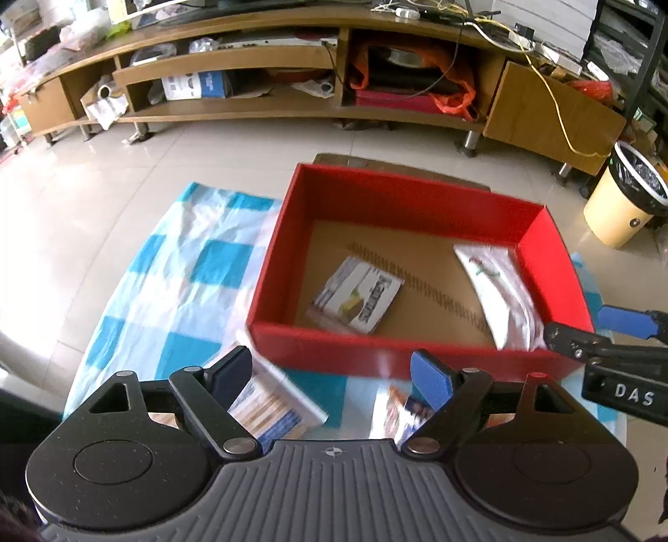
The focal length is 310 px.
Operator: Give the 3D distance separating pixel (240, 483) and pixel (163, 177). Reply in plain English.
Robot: The direct distance between pixel (240, 483) and pixel (163, 177) works out to 93.3 centimeters.
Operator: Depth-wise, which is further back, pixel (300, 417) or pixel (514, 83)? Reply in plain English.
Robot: Comparing pixel (300, 417) with pixel (514, 83), the object at greater depth is pixel (514, 83).
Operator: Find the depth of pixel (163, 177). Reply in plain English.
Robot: The distance between the camera and pixel (163, 177) comes out to 77.4 centimeters.
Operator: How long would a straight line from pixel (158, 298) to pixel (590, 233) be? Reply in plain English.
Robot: As the crow flies, pixel (158, 298) to pixel (590, 233) is 110.3 centimeters.
